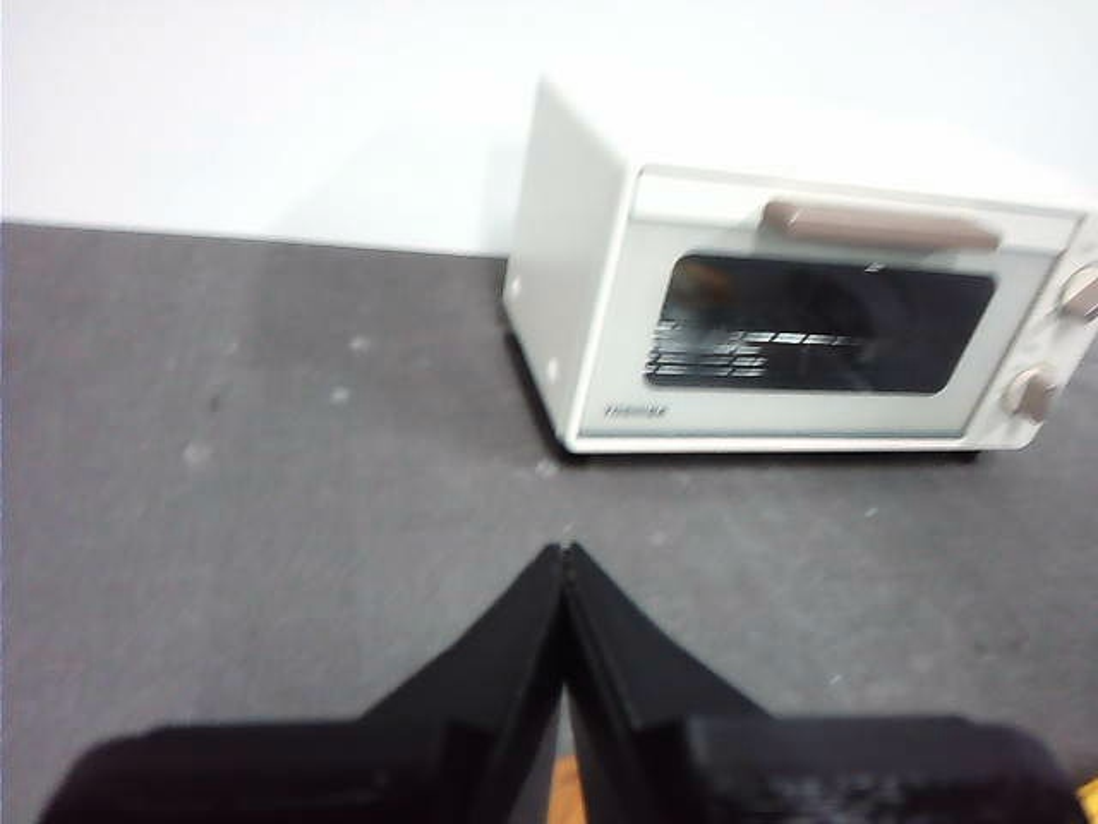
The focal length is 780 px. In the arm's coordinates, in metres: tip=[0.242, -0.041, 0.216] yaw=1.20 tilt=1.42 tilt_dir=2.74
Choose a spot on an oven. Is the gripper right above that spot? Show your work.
Oven: pixel (807, 316)
Spot straight below the gripper: below the picture
Error right in the picture ≈ 0.158 m
Error up in the picture ≈ 0.339 m
Picture right, in the arm's axes = (cos(yaw), sin(yaw)) = (cos(1.20), sin(1.20)) = (0.362, 0.932)
Picture up, in the arm's axes = (-sin(yaw), cos(yaw)) = (-0.932, 0.362)
Move = error right * picture right + error up * picture up = 0.158 * (0.362, 0.932) + 0.339 * (-0.932, 0.362) = (-0.259, 0.270) m
Goal = tip + move = (0.242, -0.041) + (-0.259, 0.270) = (-0.017, 0.229) m
Distance to move = sqrt((-0.259)^2 + 0.270^2) = 0.374 m
Lined up (within 0.02 m)? 0.374 >= 0.02, so no
